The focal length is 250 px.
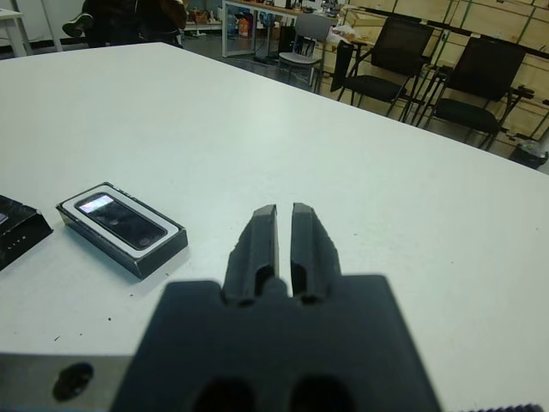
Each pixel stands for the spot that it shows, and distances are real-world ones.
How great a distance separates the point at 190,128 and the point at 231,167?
13.0 cm

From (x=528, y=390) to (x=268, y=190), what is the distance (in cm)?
29.4

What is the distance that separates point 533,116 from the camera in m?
2.242

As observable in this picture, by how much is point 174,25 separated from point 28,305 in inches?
101.98

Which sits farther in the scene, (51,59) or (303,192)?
(51,59)

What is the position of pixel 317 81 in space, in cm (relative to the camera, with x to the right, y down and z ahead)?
(35.4, -142.1, 261.3)

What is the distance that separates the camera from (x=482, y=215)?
33.9 cm

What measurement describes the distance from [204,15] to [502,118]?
435.4 centimetres

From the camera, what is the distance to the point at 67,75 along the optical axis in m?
0.516

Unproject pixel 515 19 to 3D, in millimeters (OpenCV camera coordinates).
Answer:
(1913, -1653, 1969)

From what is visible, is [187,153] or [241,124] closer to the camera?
[187,153]

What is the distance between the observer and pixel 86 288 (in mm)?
192

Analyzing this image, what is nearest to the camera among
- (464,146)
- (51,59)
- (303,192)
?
(303,192)

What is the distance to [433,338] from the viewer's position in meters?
0.202

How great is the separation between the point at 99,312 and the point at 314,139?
1.248 feet

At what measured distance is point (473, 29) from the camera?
2.164 m

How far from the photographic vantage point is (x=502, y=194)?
0.388 meters

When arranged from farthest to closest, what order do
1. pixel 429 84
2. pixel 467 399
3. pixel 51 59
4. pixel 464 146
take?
pixel 429 84, pixel 51 59, pixel 464 146, pixel 467 399

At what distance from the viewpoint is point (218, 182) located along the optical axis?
31.7 centimetres

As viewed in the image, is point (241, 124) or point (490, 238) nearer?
point (490, 238)

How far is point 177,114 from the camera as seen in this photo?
0.443 m

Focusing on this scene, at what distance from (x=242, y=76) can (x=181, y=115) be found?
29.2cm

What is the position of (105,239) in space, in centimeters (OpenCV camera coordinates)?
(-14.1, 1.5, 20.1)
